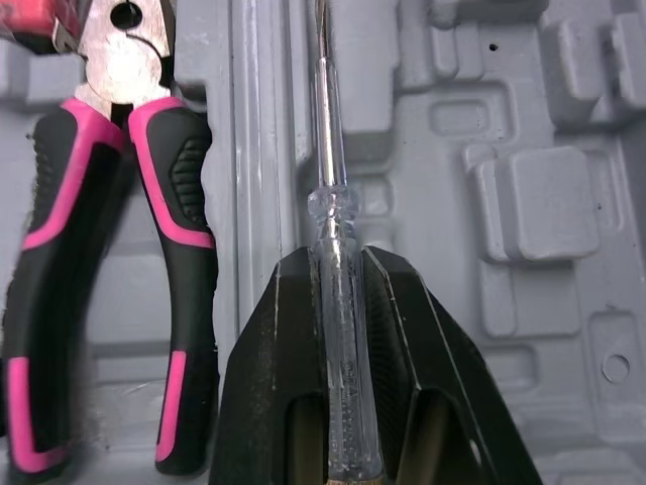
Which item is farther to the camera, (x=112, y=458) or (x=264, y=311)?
(x=112, y=458)

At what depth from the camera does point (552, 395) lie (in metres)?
0.112

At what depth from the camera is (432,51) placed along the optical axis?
0.398ft

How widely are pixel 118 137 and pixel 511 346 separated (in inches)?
5.08

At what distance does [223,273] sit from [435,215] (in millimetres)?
64

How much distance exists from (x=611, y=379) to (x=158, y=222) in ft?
0.441

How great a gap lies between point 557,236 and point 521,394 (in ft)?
0.153

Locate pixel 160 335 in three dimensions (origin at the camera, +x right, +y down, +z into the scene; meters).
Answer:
(-0.047, 0.027, 0.115)

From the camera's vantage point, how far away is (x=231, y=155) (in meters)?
0.106

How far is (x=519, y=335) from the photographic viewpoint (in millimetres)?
113

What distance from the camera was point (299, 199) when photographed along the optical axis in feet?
0.355

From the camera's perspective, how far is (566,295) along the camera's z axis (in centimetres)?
11.3

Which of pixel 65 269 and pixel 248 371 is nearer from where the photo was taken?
pixel 248 371

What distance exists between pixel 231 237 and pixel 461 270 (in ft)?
0.217

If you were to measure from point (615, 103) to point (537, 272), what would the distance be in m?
0.054

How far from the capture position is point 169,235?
0.342 feet

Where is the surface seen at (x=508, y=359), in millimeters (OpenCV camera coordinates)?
(53, 34, 114)

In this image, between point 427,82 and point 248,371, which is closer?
point 248,371

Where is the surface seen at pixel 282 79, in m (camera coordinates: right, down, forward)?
(-0.011, -0.045, 0.108)

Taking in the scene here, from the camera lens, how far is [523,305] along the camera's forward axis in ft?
0.372

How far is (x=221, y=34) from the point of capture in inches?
4.43
